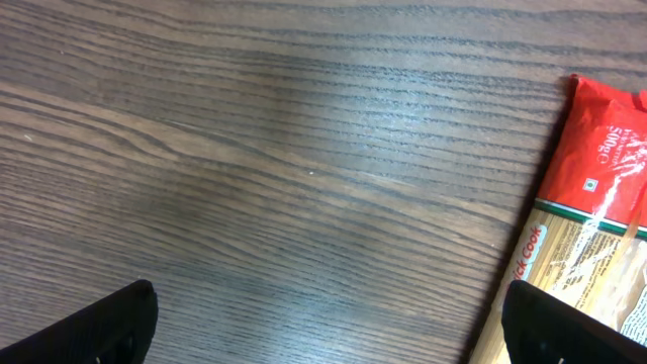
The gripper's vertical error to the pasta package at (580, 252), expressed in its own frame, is 3 cm down.
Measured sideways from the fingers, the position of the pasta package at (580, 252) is 13 cm right.
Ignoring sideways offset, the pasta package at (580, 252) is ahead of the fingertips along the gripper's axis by 6 cm.
